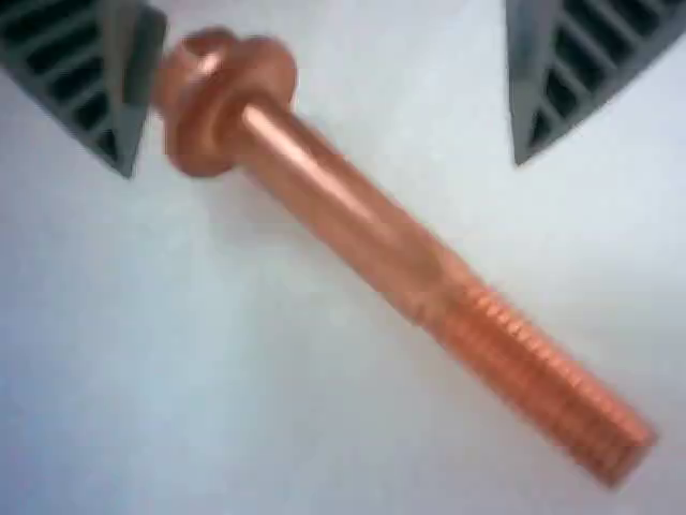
Find the depth of the spot at pixel (348,129). Roughly 14.7 cm
Judging from the image, how far is the spot at pixel (344,132) from the spot at pixel (336,119)? Roughly 0.5 cm
Give me the depth of the spot at pixel (344,132). Roughly 14.8 cm
How far do you reckon the spot at pixel (309,86) is from the spot at pixel (337,123)? Roughly 1.3 cm
Find the depth of the spot at pixel (309,86). Roughly 14.2 cm
